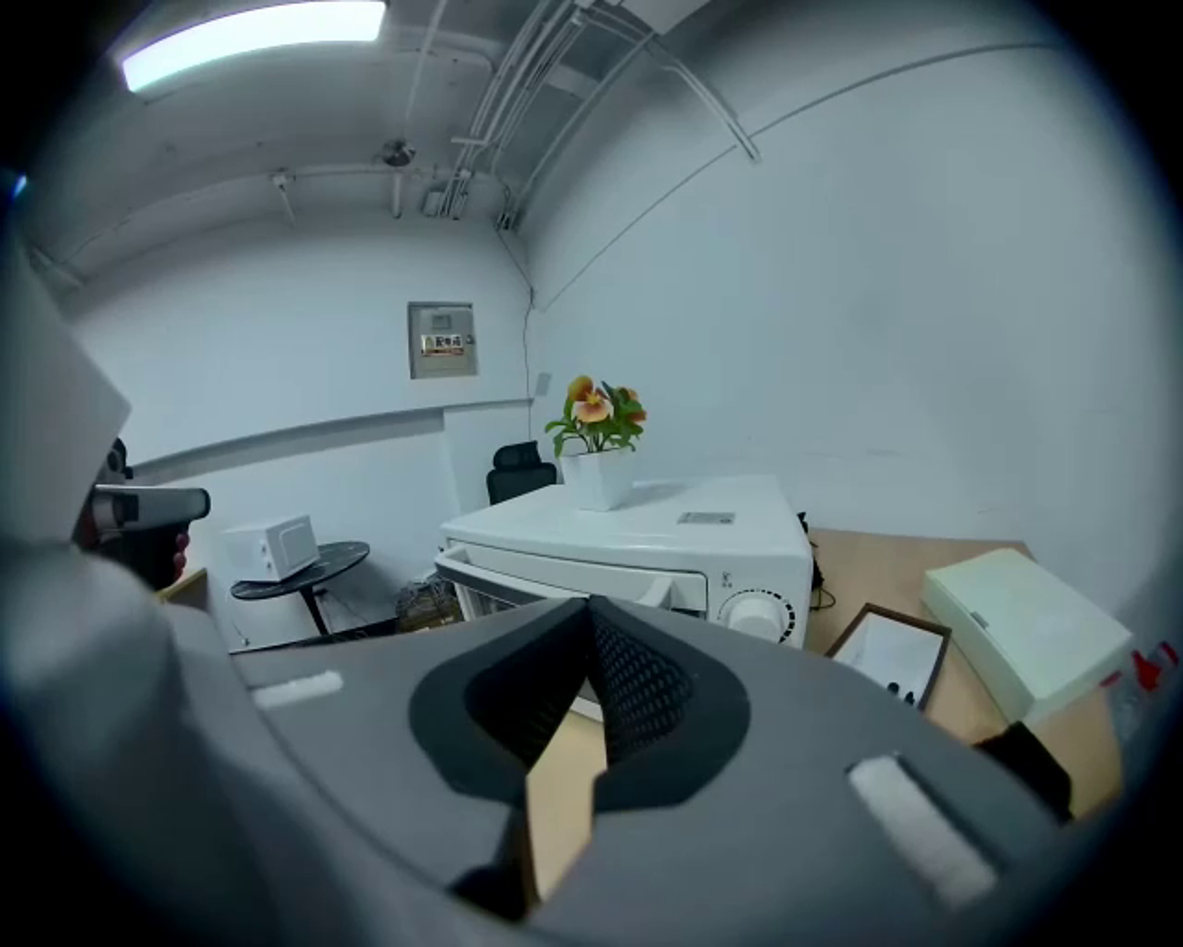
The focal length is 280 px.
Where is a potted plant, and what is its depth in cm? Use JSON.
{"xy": [601, 418], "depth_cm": 29.3}
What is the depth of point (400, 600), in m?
1.474
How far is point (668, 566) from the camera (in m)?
0.196
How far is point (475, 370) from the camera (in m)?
1.791
